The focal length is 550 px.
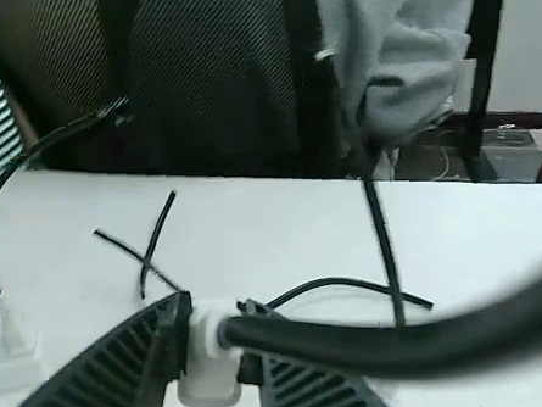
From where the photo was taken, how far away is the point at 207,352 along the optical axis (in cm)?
11.6

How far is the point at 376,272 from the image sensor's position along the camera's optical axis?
35.7cm

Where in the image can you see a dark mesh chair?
[199,67]

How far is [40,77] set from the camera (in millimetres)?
583

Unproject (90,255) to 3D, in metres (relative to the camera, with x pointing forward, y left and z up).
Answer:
(0.388, 0.130, -0.037)

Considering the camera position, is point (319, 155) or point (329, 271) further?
point (319, 155)

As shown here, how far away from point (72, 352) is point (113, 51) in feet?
1.064

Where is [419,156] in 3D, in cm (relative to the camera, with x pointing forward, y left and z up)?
(115.0, -29.6, 9.4)

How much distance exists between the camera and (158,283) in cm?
35.8

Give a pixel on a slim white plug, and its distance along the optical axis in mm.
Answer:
(3,318), 284 mm

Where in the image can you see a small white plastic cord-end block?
(208,375)

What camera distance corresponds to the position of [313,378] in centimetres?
9.8

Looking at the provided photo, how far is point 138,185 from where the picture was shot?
46.5cm

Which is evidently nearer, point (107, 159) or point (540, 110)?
point (107, 159)

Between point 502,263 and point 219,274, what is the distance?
0.177 m

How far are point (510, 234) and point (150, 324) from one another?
326 mm

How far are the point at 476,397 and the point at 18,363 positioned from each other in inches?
9.26

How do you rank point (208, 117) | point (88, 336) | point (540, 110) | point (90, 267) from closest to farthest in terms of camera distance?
point (88, 336) → point (90, 267) → point (208, 117) → point (540, 110)

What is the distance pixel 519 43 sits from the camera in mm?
1476

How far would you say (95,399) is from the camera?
0.090 m
